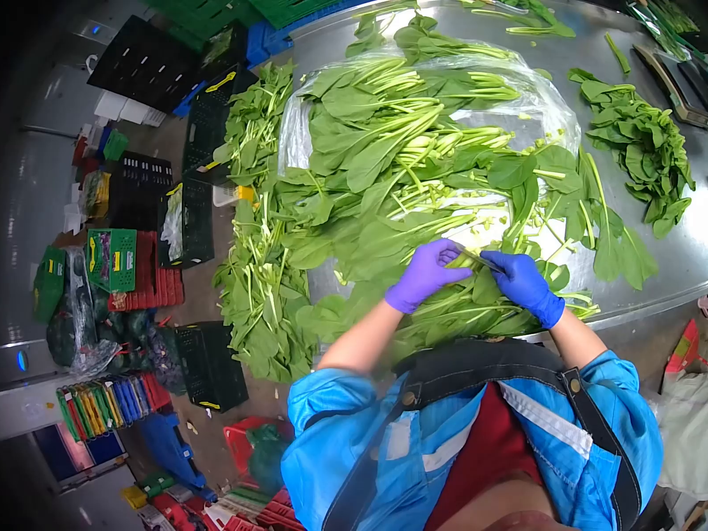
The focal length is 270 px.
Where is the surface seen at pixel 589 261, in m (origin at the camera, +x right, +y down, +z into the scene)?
(0.497, -0.019, 0.420)

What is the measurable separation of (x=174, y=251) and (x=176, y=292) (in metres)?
0.371

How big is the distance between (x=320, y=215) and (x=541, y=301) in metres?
0.407

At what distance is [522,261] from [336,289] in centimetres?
40.3

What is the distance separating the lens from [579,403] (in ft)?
0.560

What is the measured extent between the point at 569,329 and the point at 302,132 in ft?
2.315

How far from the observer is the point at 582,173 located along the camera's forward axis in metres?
0.406

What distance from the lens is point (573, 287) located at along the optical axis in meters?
0.432

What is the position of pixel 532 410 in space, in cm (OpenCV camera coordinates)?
(14.6, 11.9, 16.5)

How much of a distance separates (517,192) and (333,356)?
1.474ft

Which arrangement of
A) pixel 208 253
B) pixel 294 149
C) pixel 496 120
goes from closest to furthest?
pixel 496 120 < pixel 294 149 < pixel 208 253

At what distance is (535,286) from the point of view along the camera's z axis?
0.332 meters

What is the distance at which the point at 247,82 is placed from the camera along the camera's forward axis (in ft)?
3.239

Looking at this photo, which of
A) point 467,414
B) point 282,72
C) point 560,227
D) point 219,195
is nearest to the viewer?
point 467,414

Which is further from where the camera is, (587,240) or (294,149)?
(294,149)

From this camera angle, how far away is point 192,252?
156.9cm

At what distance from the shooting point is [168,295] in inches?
67.75

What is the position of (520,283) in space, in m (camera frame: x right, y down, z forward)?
(0.240, 0.023, 0.341)

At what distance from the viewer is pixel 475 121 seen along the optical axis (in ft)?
1.678

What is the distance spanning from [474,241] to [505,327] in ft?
0.607

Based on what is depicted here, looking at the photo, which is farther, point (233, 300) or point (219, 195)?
point (219, 195)

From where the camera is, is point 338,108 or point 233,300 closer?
point 338,108

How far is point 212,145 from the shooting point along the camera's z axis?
133.0 cm
